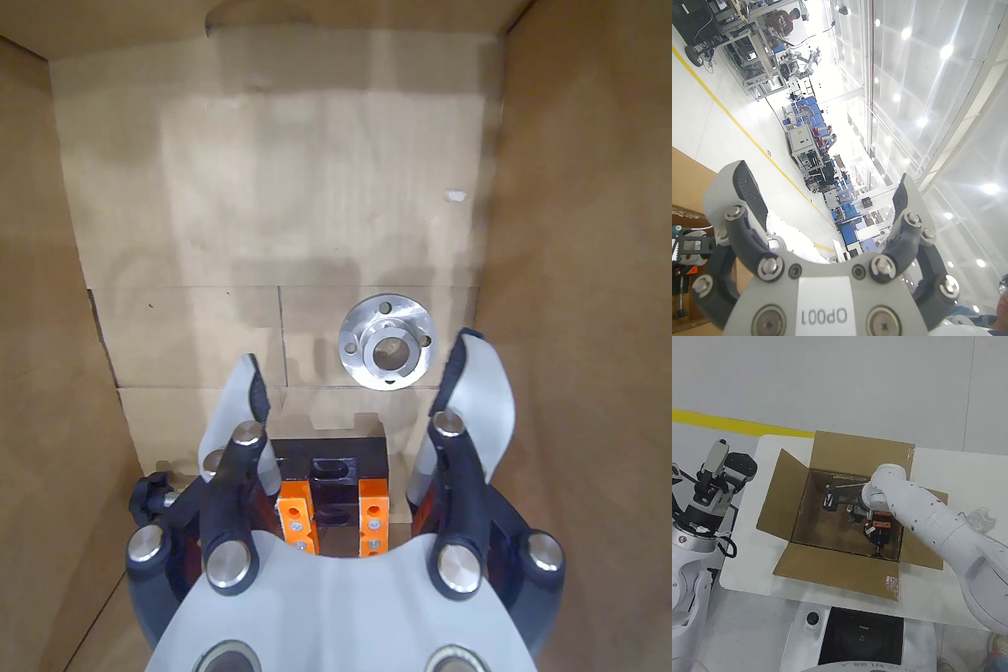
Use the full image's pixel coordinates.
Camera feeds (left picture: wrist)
camera-to-black-and-orange vise @ column 331, row 467 distance (mm)	188
distance camera to point column 656, row 137 (mm)	61
the shiny silver flange @ column 387, row 347 camera range (mm)	180
which farther point column 243, row 451 vs point column 321, row 308	point column 321, row 308
depth at point column 363, row 496 (mm)	159
depth of point column 640, row 196 (mm)	66
distance from camera to point column 51, row 637 (mm)	137
direct distance the shiny silver flange @ column 387, row 347–the black-and-orange vise @ column 331, row 467 (mm)	81
